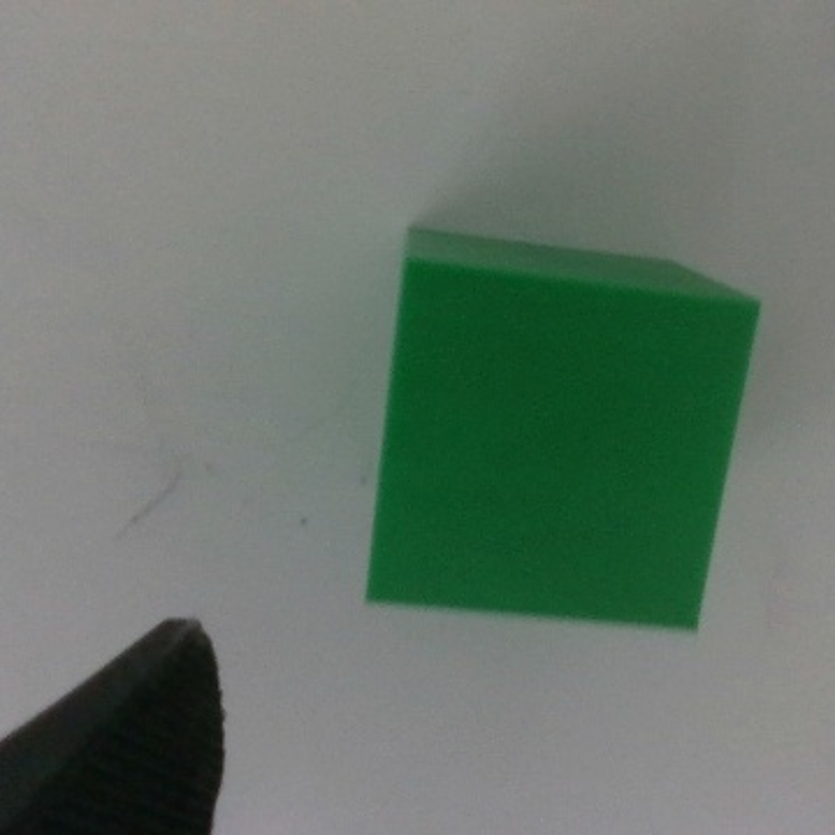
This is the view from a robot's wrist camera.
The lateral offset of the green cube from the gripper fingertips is 6 millimeters right.
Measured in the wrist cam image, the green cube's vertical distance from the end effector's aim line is 32 millimeters up.
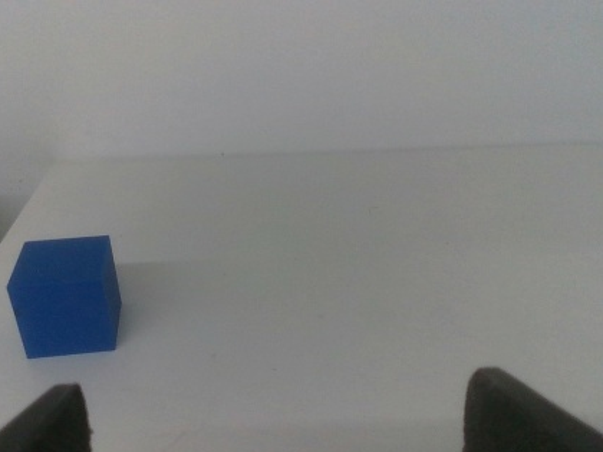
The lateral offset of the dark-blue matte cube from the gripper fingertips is 113 millimeters left.
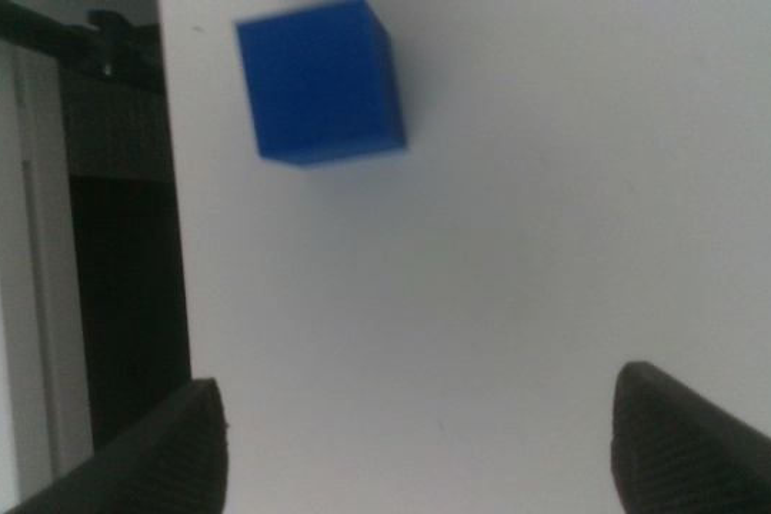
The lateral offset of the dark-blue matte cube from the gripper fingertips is 36 millimeters left.
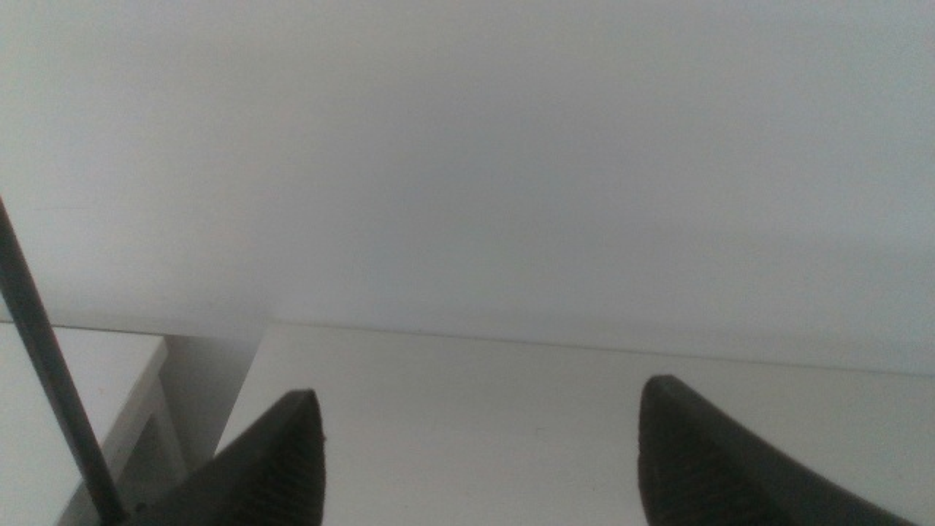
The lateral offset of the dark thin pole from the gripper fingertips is 280 millimeters left.
